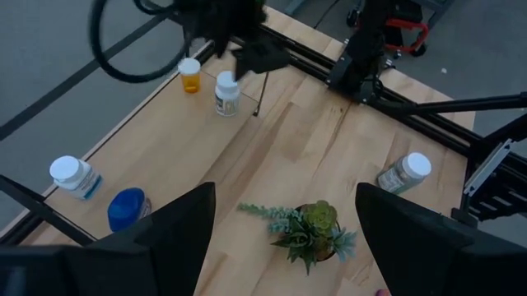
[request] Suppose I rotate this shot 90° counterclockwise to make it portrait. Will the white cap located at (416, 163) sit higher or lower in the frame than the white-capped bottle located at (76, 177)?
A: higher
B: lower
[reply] A: higher
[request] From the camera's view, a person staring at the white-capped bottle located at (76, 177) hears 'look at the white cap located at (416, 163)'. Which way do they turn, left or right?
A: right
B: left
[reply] A: right
